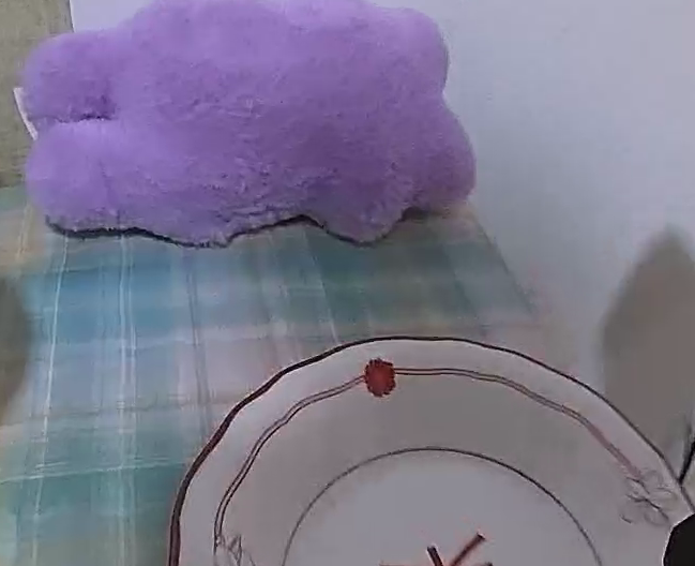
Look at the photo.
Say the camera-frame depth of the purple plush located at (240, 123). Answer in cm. 29.0
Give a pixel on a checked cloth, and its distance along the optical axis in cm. (79, 402), 23.6 centimetres
